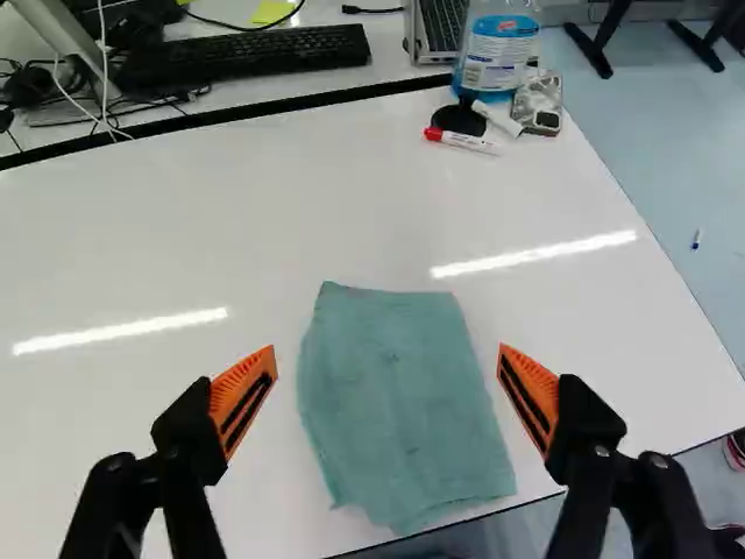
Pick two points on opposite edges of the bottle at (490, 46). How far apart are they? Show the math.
Real size ≈ 11.1 cm
Endpoints: (462, 40), (534, 56)
Size in the image = √((534 − 462)² + (56 − 40)²) = 74 px
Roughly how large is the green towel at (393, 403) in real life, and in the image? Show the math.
Real size ≈ 22.1 cm
Endpoints: (355, 289), (433, 519)
Size in the image = √((433 − 355)² + (519 − 289)²) = 243 px
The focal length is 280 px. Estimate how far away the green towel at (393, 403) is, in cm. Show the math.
Distance = focal length × real size / size in the image = 280 × 22.1 / 243 = 25.5 cm
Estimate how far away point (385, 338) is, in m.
0.29
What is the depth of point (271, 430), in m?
0.28
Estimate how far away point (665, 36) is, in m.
1.85
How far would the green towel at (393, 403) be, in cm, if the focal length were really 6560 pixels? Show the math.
Distance = focal length × real size / size in the image = 6560 × 22.1 / 243 = 596.6 cm
